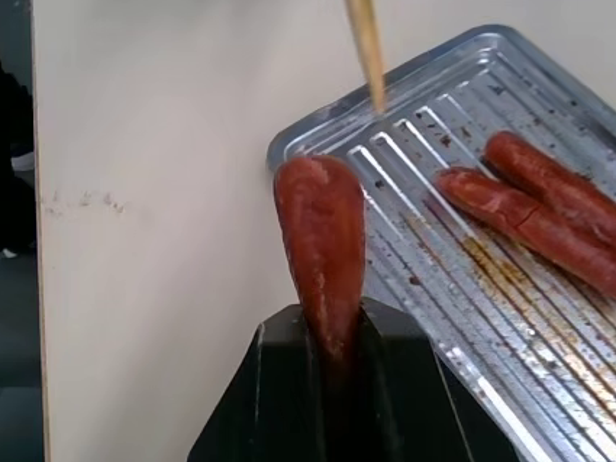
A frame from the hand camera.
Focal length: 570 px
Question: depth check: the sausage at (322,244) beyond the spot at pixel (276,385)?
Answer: Yes

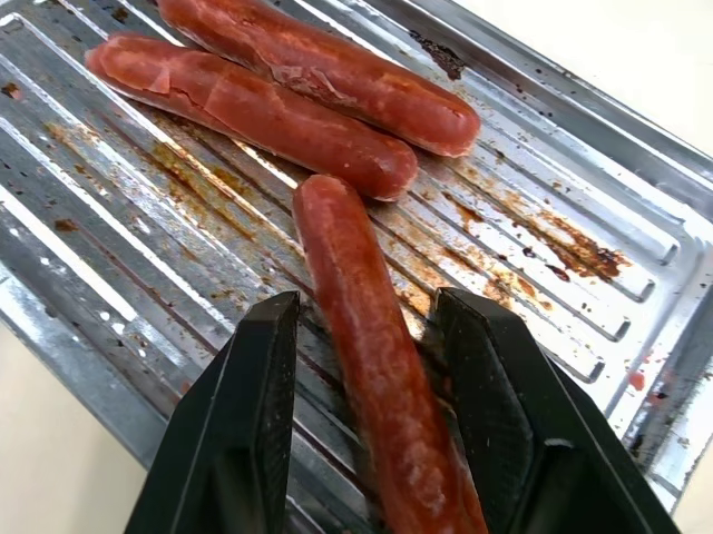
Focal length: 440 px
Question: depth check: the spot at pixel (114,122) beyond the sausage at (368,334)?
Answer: Yes

